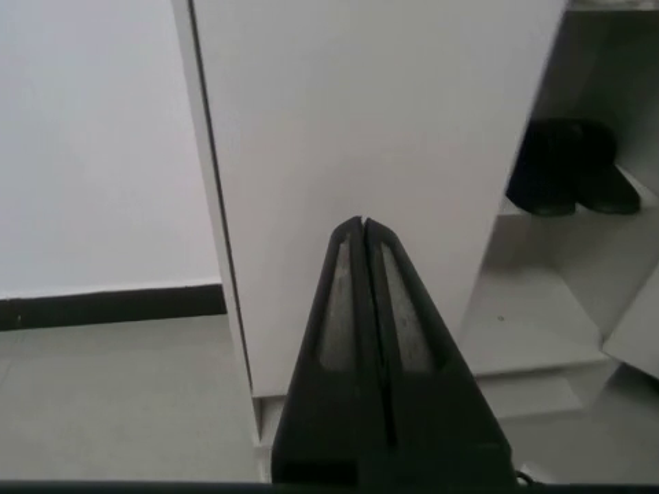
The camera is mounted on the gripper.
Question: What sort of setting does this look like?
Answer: Indoors, in a room

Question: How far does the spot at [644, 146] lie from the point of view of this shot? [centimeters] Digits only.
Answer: 50

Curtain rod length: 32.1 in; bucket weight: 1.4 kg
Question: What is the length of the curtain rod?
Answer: 32.1 in

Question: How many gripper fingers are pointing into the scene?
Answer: Two

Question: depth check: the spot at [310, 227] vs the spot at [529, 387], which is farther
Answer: spot at [529, 387]

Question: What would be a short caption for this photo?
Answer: Gripper facing a white cabinet

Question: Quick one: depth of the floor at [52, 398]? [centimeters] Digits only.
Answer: 64

